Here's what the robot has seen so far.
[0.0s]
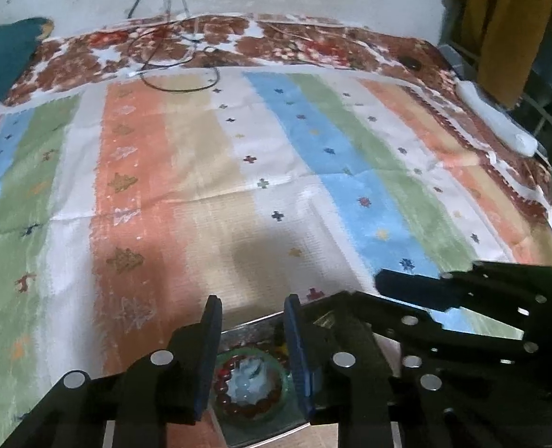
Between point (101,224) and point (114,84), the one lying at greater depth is point (114,84).
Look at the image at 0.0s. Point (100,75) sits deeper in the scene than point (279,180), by 14.4 centimeters.
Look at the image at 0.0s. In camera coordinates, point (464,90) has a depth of 86.7 centimeters.
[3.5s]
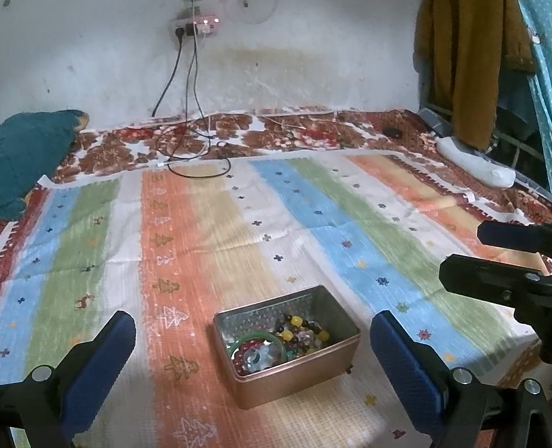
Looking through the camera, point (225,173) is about 77.2 centimeters away.
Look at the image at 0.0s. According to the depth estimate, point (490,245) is 41.4 centimeters from the camera.
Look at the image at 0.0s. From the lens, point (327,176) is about 42.9 centimeters away.
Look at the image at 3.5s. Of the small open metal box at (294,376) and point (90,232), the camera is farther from point (90,232).
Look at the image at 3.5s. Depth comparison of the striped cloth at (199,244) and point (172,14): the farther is point (172,14).
